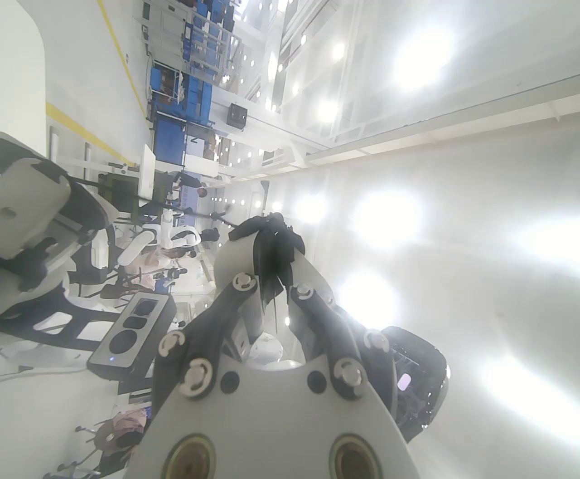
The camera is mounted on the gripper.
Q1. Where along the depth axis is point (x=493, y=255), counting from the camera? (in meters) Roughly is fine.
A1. The camera is 3.60 m from point (x=493, y=255).

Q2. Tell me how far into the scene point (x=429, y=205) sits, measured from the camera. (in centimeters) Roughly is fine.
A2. The depth is 471 cm.

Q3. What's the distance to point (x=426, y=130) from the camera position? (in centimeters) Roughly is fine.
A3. Point (x=426, y=130) sits about 455 cm away.

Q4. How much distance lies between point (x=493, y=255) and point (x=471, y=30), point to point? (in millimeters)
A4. It's about 4448 mm.

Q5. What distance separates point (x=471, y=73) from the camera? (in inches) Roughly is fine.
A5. Its depth is about 158 in.

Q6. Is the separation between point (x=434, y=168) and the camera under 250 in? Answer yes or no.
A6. Yes.

